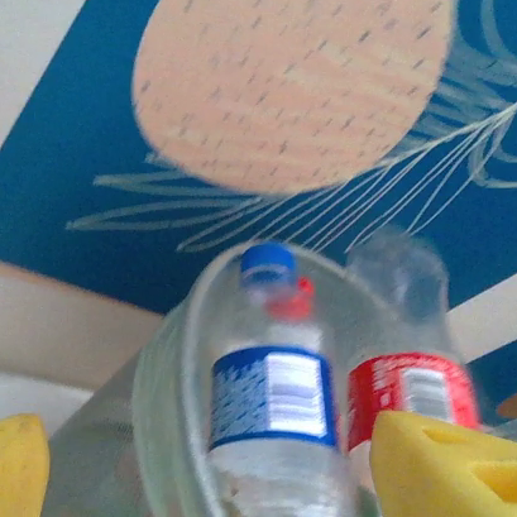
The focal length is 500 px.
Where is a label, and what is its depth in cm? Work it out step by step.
Location: (271, 392)
Edges: (213, 397), (332, 395)
Apparent size = √((332 − 213)² + (397 − 395)²) = 119 px
Physical size ≈ 5.2 cm
Depth = focal length × physical size / apparent size = 500 × 5.2 / 119 = 21.8 cm
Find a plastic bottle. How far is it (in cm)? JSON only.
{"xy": [279, 463], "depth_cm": 19.2}
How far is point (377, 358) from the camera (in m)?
0.245
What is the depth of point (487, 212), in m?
0.372
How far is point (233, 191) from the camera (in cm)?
33.0
